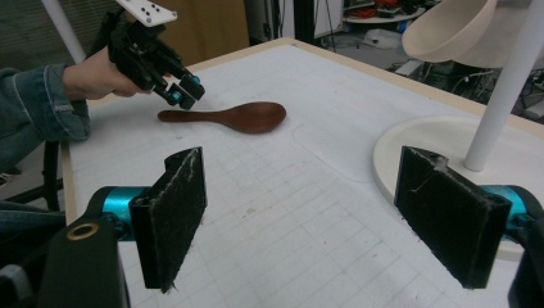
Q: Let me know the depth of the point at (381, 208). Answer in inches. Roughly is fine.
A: 11 in.
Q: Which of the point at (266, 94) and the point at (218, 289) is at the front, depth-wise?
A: The point at (218, 289).
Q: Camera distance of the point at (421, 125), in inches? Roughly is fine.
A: 14 in.
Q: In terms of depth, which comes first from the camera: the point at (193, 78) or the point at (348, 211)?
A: The point at (348, 211).
